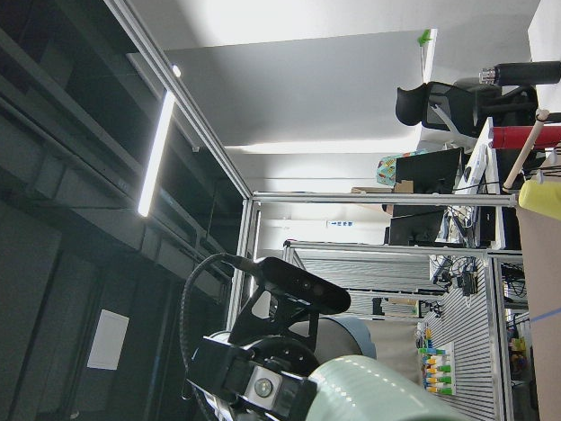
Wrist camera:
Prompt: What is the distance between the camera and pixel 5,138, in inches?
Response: 98.4 inches

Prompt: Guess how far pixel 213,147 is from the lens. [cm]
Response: 119.0 centimeters

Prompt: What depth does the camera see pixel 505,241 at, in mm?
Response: 1882 millimeters

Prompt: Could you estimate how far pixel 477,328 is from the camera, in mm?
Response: 1938 millimeters

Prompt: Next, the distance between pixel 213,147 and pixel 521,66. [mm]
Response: 1018 millimeters

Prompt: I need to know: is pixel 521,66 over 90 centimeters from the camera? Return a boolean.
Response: True

